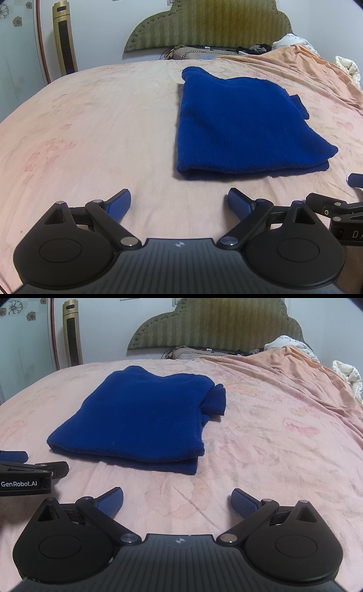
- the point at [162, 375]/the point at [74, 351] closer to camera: point at [162, 375]
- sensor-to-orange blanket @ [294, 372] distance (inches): 19.4
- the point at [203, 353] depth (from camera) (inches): 43.7
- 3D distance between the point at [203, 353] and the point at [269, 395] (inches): 37.7
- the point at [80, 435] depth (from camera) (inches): 7.4
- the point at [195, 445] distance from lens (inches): 6.5
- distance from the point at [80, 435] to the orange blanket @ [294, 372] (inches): 27.9
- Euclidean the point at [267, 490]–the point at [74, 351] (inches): 58.7
